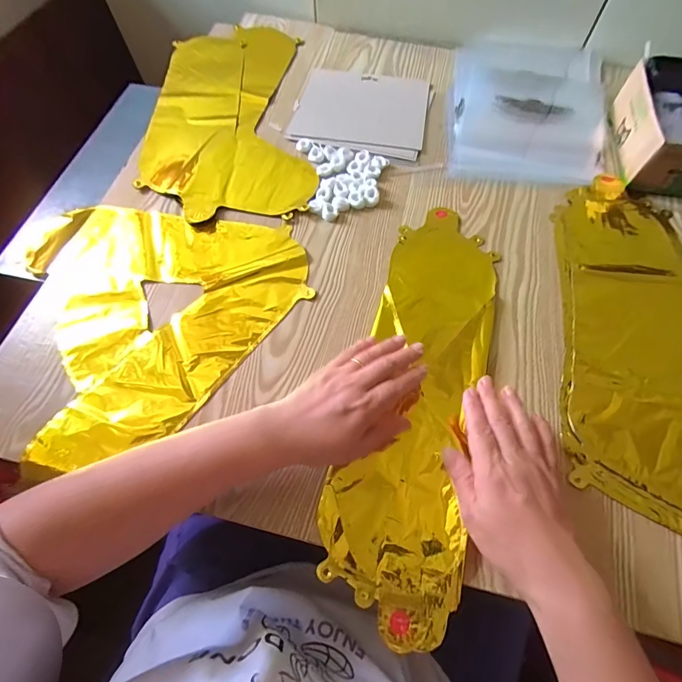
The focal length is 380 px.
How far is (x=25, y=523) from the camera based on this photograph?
9.56 inches

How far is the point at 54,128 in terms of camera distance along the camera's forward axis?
2.979 ft

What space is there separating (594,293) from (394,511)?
0.336 meters

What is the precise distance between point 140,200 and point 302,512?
1.506 ft

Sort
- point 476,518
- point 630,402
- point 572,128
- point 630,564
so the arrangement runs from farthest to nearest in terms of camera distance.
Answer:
point 572,128 > point 630,402 > point 630,564 > point 476,518

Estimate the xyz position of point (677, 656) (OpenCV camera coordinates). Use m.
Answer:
(0.613, 0.574, 0.685)

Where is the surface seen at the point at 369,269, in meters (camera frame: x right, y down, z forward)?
(0.035, -0.087, 0.458)

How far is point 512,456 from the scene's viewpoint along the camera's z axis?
0.297m

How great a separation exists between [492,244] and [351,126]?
295 mm

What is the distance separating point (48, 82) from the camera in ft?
2.855

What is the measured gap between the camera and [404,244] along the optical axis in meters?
0.473

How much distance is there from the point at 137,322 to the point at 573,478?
0.476 meters

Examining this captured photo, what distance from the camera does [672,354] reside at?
0.404 m

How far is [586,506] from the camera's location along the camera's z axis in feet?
1.108

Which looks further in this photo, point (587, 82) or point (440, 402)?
point (587, 82)

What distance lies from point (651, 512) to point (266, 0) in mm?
1337

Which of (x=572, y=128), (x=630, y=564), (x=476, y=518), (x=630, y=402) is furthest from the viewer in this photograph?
(x=572, y=128)

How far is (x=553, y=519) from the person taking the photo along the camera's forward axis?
0.876 ft

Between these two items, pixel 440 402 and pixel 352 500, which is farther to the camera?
pixel 440 402

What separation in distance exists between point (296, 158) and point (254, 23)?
37.9 centimetres

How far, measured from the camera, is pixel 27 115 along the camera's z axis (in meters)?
0.831

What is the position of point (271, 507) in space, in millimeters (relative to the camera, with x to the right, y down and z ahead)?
(-63, 151, 340)
